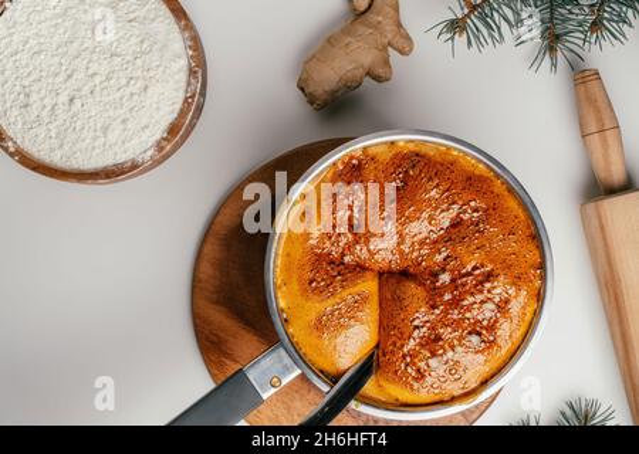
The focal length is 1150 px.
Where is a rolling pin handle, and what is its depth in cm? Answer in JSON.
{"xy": [601, 132], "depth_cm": 74.3}
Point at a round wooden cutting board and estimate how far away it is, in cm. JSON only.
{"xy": [247, 307], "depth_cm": 74.5}
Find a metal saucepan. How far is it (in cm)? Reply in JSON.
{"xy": [288, 355], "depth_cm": 66.6}
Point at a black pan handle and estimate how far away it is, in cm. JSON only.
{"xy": [242, 392], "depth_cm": 65.9}
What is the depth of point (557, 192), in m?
0.77
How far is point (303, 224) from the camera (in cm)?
67.0
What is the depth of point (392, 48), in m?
0.76
